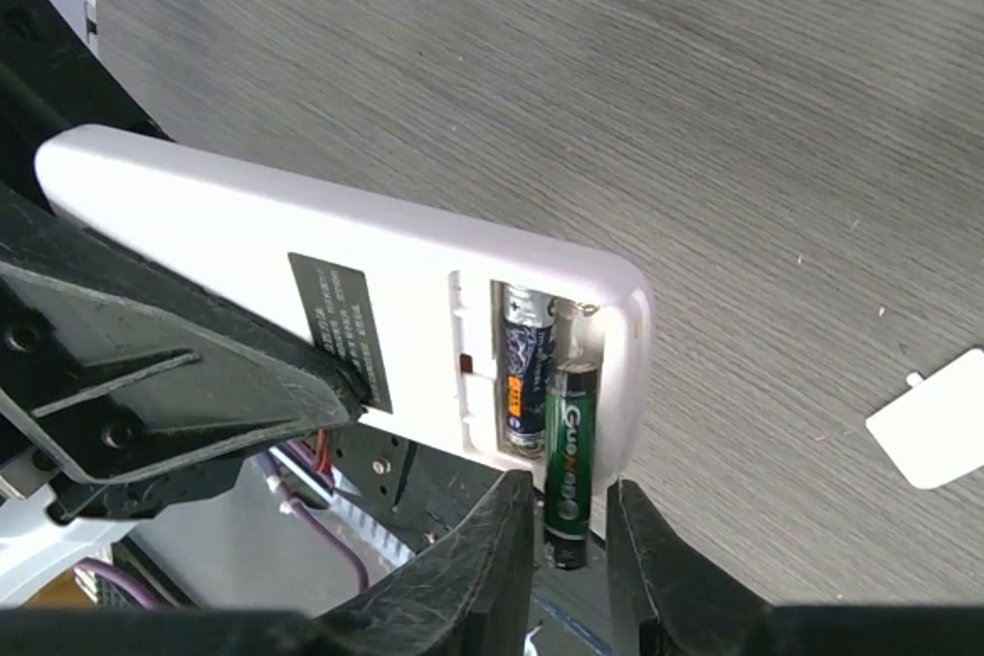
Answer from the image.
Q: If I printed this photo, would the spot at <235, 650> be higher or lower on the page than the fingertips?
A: Lower.
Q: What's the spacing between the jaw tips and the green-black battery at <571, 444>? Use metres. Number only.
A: 0.015
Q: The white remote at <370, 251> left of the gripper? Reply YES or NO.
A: YES.
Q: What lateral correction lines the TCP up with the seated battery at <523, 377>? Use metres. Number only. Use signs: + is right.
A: -0.008
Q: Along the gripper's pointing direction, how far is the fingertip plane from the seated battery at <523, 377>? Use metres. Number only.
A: 0.009
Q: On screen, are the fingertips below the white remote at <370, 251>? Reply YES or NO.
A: YES.
